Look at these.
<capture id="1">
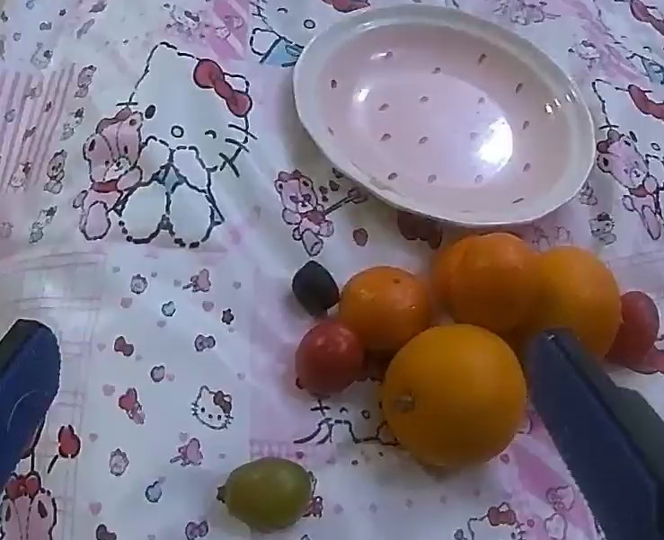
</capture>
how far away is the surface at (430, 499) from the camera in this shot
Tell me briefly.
Roughly 8.7 inches from the viewpoint.
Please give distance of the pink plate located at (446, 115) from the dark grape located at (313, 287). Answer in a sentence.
That's roughly 6.8 inches.
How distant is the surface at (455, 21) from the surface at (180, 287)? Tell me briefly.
Close to 11.2 inches.
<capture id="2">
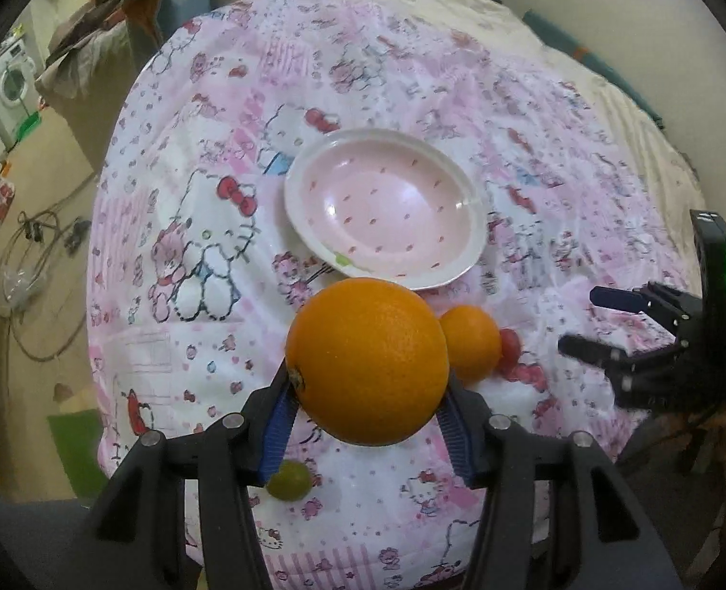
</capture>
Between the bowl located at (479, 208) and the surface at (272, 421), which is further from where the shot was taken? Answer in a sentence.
I'd go with the bowl located at (479, 208).
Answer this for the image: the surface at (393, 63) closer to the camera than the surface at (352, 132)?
no
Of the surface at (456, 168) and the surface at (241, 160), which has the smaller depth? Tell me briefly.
The surface at (241, 160), I think.
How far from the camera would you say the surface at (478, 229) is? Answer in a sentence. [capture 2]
Its depth is about 10.9 inches.
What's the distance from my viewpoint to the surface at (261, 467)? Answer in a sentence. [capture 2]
It's roughly 2.4 inches from the lens.
